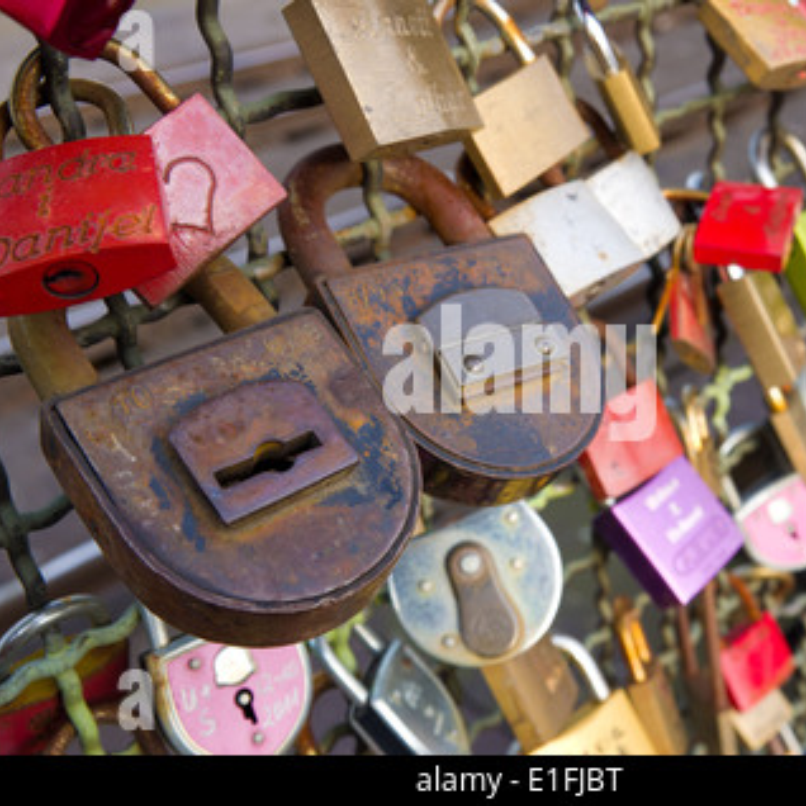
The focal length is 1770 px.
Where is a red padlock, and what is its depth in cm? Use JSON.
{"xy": [186, 173], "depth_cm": 44.8}
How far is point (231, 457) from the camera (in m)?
0.42
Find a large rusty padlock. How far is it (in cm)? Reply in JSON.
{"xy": [229, 467], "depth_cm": 41.9}
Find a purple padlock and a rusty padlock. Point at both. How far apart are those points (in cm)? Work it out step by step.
Purple padlock: pixel (672, 533), depth ~ 58.5 cm
Rusty padlock: pixel (454, 333), depth ~ 46.7 cm
Difference across the image ~ 9.2 cm
Depth difference = 58.5 - 46.7 = 11.8 cm
Total distance = sqrt(difference across the image**2 + depth difference**2) = sqrt(9.2**2 + 11.8**2) = 15.0 cm
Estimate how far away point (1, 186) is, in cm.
42.2
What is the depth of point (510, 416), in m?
0.47
